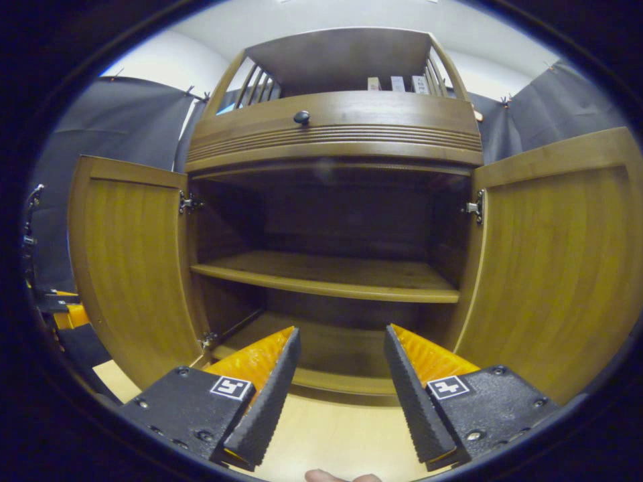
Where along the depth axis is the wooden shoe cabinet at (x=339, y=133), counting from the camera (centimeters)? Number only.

29.3

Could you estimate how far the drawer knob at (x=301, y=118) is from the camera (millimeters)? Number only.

290

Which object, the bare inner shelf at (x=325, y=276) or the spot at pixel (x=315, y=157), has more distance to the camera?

bare inner shelf at (x=325, y=276)

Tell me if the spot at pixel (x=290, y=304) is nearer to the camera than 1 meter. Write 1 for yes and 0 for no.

1

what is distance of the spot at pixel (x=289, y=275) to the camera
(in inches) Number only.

16.4

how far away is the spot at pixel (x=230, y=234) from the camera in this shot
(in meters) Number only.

0.570

